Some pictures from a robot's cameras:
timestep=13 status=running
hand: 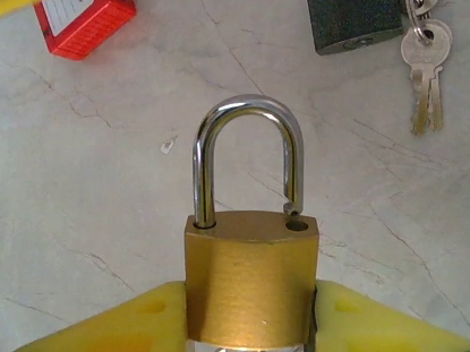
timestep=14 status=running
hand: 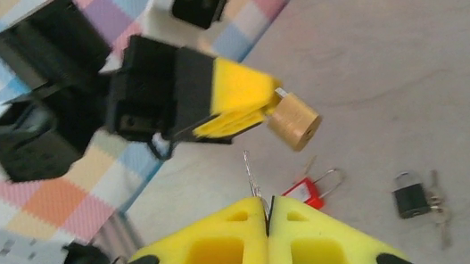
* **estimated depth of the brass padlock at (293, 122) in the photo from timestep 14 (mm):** 195
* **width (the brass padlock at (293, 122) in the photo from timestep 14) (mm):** 27
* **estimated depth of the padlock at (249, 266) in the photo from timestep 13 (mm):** 79
